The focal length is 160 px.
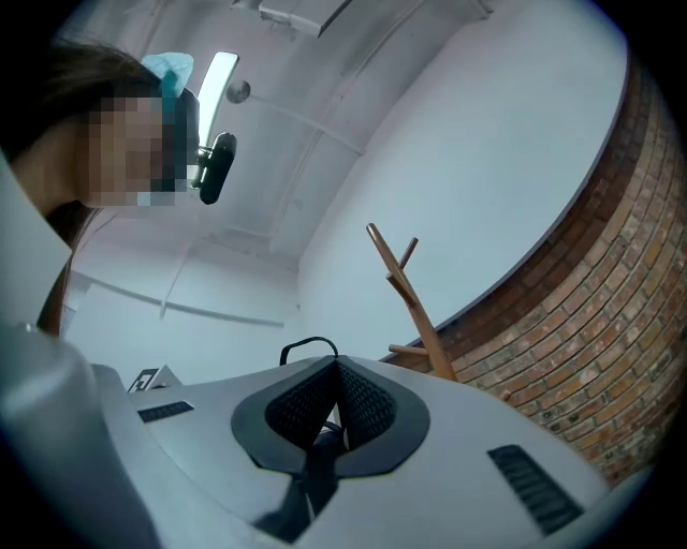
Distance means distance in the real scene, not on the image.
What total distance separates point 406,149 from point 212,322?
225.7cm

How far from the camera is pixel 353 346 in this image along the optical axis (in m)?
0.979

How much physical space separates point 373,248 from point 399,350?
0.817 m

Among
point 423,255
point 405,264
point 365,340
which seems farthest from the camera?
point 365,340

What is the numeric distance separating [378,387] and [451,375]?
28.0 cm

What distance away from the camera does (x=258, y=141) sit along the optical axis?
1.306 m

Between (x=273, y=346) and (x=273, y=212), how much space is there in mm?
1612

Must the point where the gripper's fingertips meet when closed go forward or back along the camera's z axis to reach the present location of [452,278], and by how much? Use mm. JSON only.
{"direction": "forward", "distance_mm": 472}

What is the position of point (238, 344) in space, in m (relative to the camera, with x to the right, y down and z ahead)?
(-0.995, 0.680, 1.337)

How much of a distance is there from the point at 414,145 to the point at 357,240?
82.0 cm

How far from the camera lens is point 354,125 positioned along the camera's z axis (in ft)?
4.403

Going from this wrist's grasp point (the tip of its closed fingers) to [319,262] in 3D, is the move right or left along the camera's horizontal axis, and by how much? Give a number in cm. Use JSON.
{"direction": "left", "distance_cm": 24.7}

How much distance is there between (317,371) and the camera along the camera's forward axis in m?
0.087

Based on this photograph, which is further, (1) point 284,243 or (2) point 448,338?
(1) point 284,243

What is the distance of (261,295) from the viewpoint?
6.025ft

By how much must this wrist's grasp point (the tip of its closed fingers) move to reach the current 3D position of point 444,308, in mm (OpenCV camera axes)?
(414, 82, 468)

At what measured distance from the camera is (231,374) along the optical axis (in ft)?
3.680

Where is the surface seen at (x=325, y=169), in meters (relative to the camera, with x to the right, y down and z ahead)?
(-0.184, -1.169, 1.627)

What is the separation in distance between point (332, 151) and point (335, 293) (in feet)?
4.870

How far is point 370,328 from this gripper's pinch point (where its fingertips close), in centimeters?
85.2

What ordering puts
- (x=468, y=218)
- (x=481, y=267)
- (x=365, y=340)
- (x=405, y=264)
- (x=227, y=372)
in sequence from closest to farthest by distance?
(x=405, y=264) → (x=481, y=267) → (x=468, y=218) → (x=365, y=340) → (x=227, y=372)

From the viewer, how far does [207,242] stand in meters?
1.856

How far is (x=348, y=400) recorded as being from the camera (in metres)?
0.087

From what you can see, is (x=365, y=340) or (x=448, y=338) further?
(x=365, y=340)

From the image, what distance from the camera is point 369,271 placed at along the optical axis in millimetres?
1036

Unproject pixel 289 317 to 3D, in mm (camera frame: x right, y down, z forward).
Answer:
(-627, 518, 1837)

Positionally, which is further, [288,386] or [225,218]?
[225,218]
